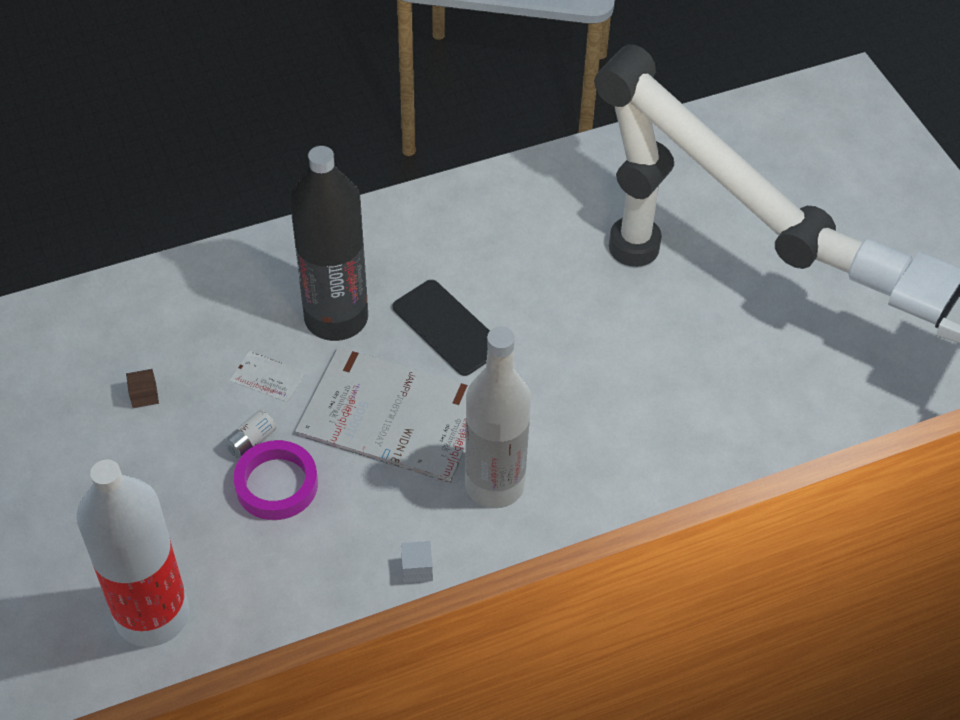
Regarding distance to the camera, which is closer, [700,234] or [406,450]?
[406,450]

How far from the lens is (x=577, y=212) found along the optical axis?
7.339 ft

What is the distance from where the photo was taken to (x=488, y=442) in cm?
182.2

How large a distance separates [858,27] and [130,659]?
253.3 cm

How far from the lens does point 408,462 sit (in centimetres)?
196.5

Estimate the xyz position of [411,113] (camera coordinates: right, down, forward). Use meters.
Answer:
(-0.145, -0.523, 3.293)

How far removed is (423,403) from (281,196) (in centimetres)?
140.0

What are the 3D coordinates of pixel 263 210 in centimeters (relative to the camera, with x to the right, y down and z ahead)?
(-45.9, -31.7, 328.9)

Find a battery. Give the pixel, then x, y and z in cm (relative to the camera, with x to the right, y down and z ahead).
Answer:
[250,433], at (-29.0, 9.3, 196.3)

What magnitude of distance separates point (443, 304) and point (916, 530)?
0.858 metres

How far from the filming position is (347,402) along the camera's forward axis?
201.9 cm

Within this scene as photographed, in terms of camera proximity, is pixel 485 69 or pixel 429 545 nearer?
pixel 429 545

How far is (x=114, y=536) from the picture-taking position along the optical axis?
1626 millimetres

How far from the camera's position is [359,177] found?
3350 millimetres

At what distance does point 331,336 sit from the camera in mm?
2083

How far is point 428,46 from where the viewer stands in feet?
11.816

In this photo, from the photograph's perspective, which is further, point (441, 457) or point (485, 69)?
point (485, 69)

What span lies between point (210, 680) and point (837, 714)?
34.69 inches
